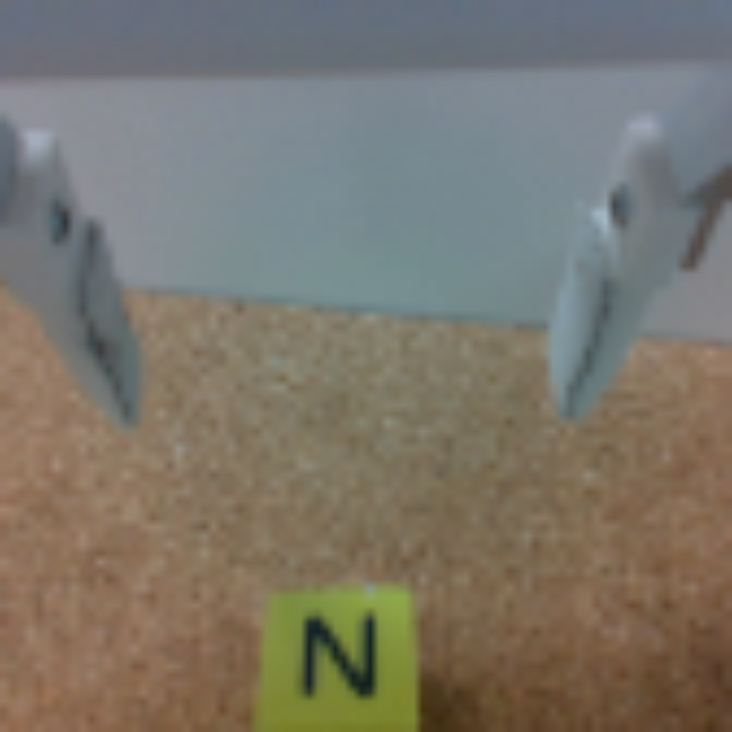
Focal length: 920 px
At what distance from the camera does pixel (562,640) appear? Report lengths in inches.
Around 9.4 inches.

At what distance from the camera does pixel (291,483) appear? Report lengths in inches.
Around 11.1 inches.

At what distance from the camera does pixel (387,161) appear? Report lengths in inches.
Around 12.6 inches.

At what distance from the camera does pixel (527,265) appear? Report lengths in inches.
Around 13.1 inches.

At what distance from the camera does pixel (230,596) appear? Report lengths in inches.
Around 9.8 inches.

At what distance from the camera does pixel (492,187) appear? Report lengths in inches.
Around 12.6 inches.

